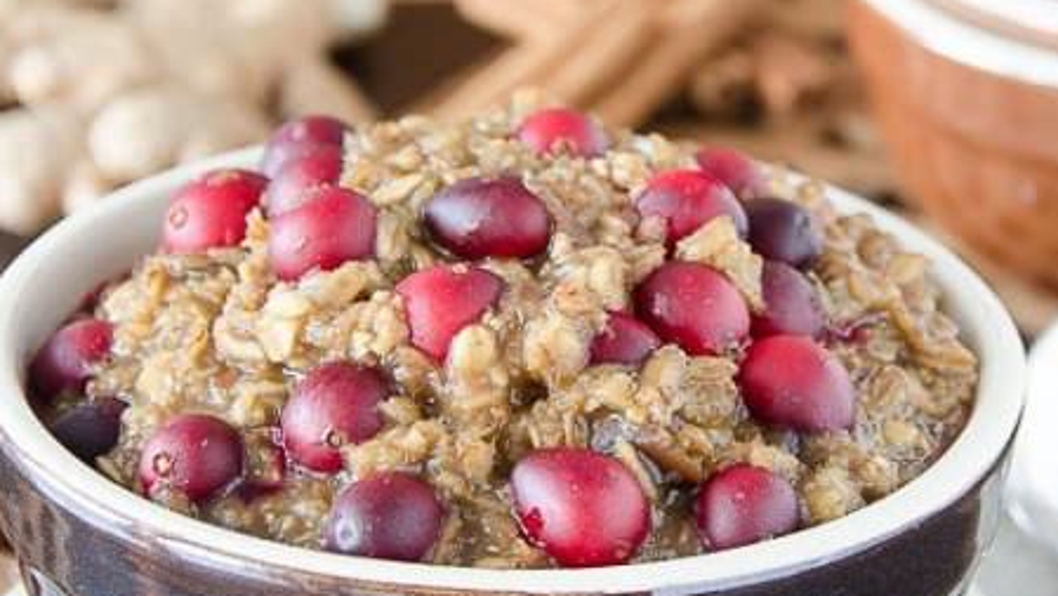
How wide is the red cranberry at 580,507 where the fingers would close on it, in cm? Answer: 1.9 cm
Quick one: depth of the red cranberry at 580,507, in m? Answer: 0.443 m
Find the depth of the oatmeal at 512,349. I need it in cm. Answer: 46.0 cm
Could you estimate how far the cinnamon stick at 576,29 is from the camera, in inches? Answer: 29.2 in
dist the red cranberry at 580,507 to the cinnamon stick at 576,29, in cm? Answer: 31.1 cm
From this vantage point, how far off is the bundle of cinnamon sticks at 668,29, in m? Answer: 0.751 m
